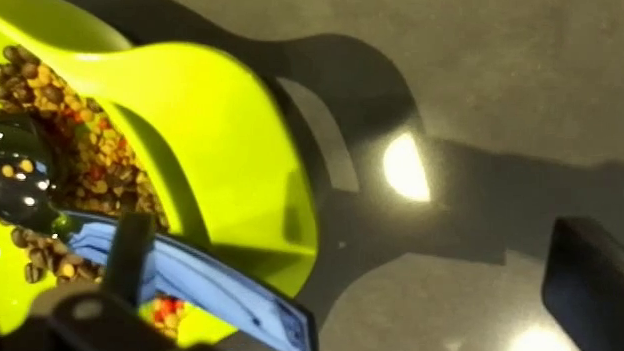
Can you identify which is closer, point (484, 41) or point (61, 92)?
point (484, 41)

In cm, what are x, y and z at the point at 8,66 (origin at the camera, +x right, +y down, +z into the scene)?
(-12.8, -4.6, 29.7)

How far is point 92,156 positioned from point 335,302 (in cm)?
12.0

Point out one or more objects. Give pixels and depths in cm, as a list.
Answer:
- black spoon (3, 168): 28.8 cm

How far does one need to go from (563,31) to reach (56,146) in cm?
19.2

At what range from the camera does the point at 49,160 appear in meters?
0.284

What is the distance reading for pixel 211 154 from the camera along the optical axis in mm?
199

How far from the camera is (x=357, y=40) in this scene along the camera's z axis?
261mm

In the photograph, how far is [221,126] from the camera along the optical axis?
7.73 inches

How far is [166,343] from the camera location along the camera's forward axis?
4.06 inches

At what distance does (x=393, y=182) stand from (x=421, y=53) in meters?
0.050

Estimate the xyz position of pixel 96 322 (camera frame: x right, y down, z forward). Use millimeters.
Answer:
(-33, 22, 108)

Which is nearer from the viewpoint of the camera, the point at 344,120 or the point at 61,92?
the point at 344,120

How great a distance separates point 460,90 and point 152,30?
0.395 ft

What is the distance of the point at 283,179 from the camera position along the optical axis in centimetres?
20.2

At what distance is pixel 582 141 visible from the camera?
0.249m

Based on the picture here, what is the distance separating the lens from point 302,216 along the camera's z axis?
20.6 cm

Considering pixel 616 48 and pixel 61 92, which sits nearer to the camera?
pixel 616 48
